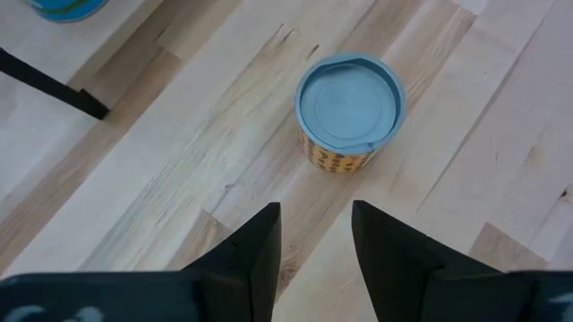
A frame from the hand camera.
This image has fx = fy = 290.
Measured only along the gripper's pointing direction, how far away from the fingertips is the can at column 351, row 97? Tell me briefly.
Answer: Approximately 0.086 metres.
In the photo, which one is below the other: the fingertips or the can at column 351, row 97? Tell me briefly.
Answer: The fingertips appear below the can at column 351, row 97 in the photo.
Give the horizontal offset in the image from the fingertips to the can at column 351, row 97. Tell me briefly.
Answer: Should be 0.028 metres right.
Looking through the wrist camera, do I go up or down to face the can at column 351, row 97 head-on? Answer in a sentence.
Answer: Head up to aim at the can at column 351, row 97.
